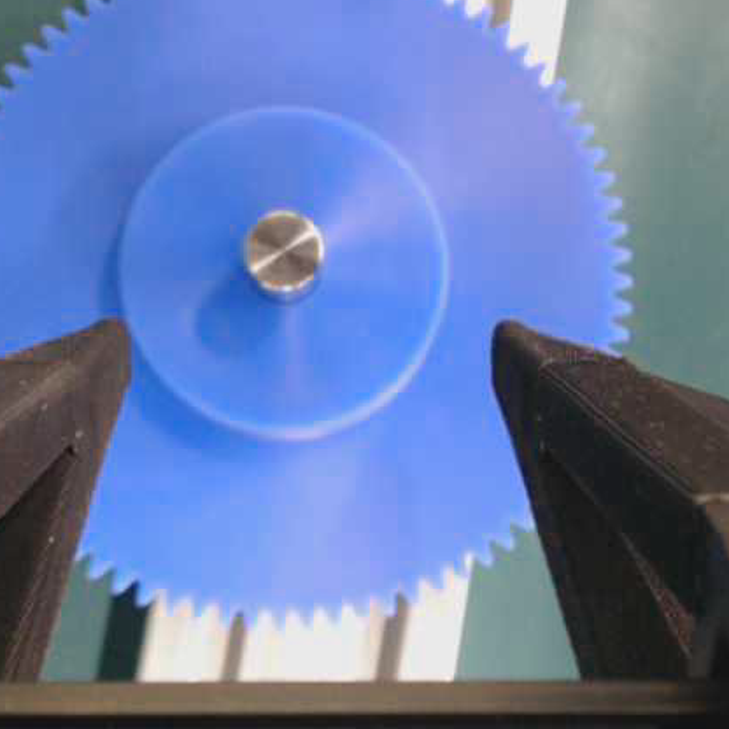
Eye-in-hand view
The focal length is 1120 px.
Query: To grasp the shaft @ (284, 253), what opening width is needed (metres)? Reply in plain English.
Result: Close to 0.010 meters.
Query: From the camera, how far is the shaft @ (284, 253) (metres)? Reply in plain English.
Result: Somewhere near 0.144 meters.
